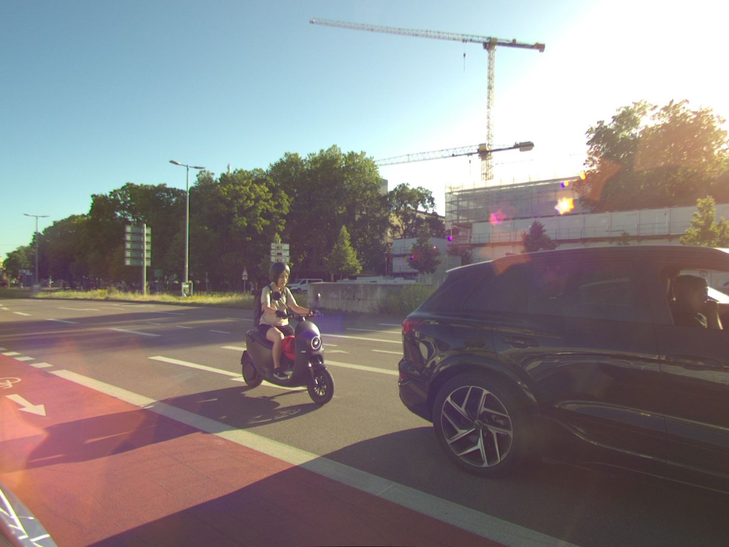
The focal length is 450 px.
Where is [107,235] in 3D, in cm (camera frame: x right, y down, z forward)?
(-4484, -634, 7908)

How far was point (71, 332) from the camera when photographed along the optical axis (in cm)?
1331

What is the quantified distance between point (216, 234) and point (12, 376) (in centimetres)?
5924

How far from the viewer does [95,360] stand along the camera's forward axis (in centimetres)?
852

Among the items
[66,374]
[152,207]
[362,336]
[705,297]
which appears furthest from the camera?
[152,207]

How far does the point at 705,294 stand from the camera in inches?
132

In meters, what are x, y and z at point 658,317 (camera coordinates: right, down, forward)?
(1.79, 0.26, 2.77)

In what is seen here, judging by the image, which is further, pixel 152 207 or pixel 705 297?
pixel 152 207

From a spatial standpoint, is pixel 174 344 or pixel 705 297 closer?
pixel 705 297

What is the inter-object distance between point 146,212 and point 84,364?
248 ft

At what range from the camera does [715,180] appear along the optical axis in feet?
168

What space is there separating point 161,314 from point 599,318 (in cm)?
2022

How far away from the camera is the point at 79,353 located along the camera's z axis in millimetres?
9329

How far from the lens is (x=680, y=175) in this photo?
171 ft

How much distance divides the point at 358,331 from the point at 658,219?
41487 millimetres

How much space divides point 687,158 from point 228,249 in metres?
57.4

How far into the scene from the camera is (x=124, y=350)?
9.67m

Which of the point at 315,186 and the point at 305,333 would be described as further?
the point at 315,186

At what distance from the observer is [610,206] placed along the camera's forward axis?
2067 inches

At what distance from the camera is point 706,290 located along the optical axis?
3348mm

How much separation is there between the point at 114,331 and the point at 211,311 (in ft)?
26.1

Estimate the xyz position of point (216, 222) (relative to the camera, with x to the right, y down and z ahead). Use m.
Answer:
(-20.90, -7.03, 63.82)

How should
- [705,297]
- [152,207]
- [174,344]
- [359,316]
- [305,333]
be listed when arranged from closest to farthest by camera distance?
1. [705,297]
2. [305,333]
3. [174,344]
4. [359,316]
5. [152,207]
